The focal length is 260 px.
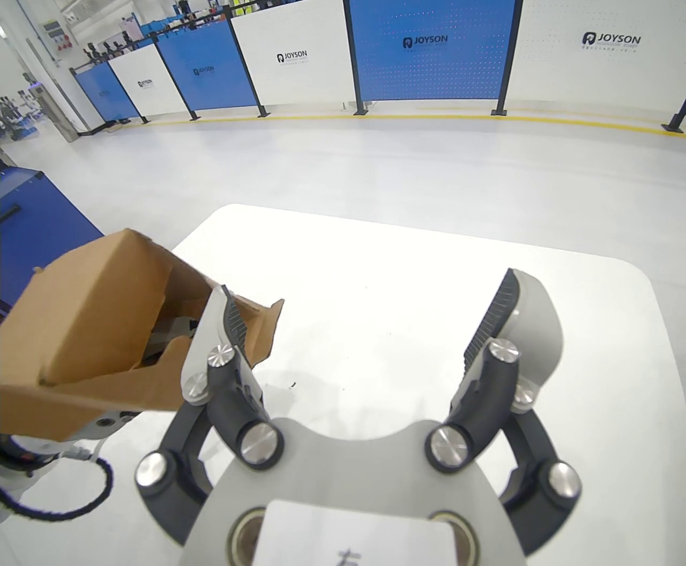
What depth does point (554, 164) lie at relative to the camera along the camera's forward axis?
5.718 ft

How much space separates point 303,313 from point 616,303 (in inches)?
20.04

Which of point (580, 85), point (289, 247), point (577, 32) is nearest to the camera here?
point (289, 247)

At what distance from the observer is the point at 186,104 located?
3678mm

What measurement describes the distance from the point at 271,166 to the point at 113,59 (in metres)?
3.77

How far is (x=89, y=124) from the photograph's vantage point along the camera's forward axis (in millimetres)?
4142

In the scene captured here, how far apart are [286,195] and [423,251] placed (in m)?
1.69

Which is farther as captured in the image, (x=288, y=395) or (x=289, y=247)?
(x=289, y=247)

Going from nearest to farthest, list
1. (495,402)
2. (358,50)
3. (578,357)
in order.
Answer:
(495,402) → (578,357) → (358,50)

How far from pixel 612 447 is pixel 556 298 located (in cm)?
21.5

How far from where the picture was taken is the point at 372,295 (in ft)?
1.55

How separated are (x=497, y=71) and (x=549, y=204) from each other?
1405mm

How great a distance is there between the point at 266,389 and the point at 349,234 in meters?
0.36

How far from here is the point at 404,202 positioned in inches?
67.50

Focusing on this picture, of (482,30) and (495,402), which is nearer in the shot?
(495,402)

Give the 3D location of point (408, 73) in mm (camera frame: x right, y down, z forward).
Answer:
(542, -1886, 2376)

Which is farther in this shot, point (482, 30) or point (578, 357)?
point (482, 30)

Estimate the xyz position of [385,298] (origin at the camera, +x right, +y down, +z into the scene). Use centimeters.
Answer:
(6.4, 4.3, 46.6)

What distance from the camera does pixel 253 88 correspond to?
10.201 ft

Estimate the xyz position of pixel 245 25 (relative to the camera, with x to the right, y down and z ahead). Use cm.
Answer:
(-111.0, -262.1, 254.4)

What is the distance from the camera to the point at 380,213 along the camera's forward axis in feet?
5.50

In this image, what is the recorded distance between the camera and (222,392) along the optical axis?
73 mm

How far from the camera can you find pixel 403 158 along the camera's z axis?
2100mm
